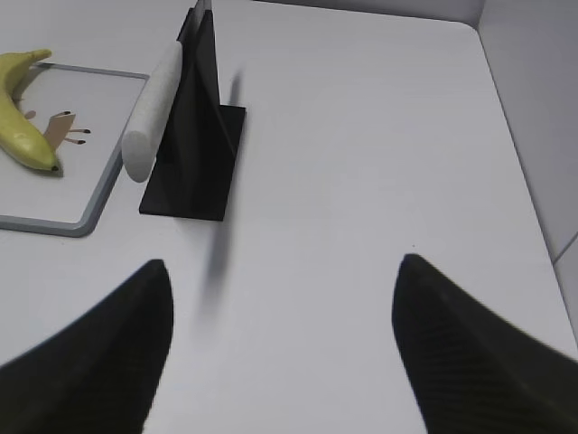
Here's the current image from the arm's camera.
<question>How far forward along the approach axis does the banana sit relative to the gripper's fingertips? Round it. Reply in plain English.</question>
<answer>About 0.30 metres along the axis.</answer>
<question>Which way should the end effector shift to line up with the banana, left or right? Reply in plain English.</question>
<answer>Confirmed: left.</answer>
